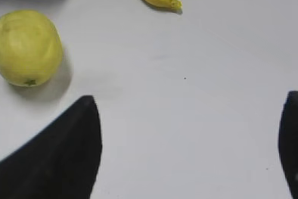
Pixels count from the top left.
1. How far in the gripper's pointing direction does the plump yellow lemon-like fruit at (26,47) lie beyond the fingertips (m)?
0.226 metres
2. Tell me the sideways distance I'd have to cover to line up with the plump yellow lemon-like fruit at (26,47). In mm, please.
left by 153 millimetres
